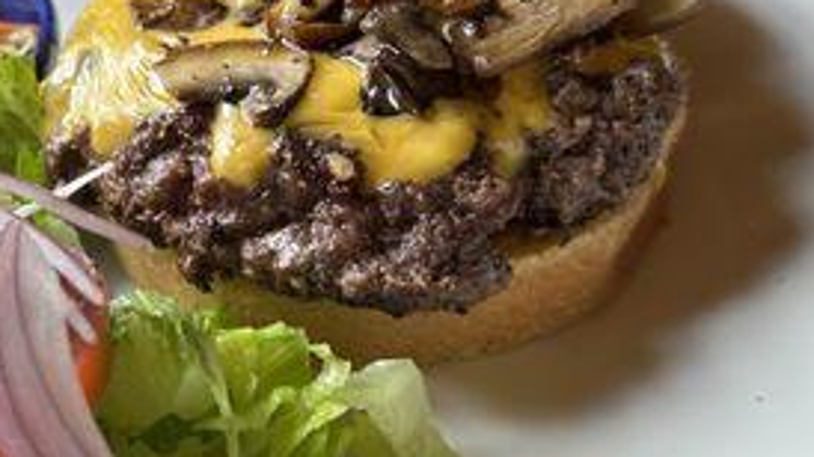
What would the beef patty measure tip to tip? ~4.3 in
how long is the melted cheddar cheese ~4.3 in
